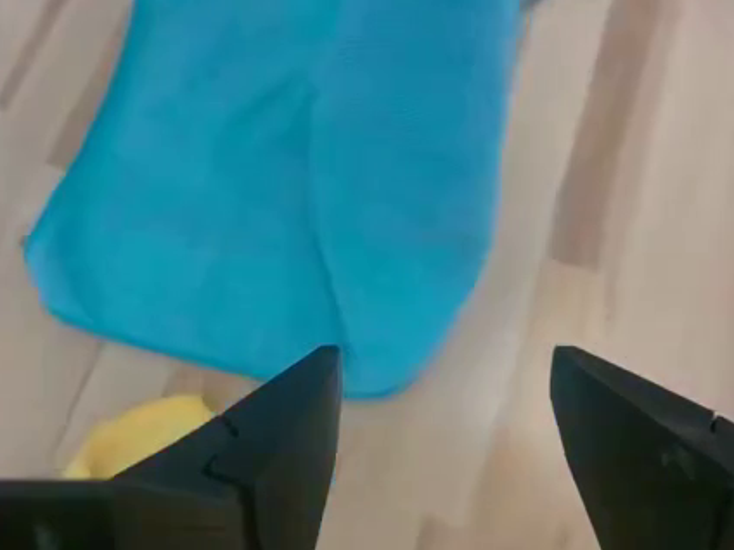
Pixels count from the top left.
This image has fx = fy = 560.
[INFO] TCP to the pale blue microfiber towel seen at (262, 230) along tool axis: 212 mm
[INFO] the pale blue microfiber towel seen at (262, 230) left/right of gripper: Left
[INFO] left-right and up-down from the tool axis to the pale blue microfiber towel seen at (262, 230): Left by 86 mm, down by 36 mm
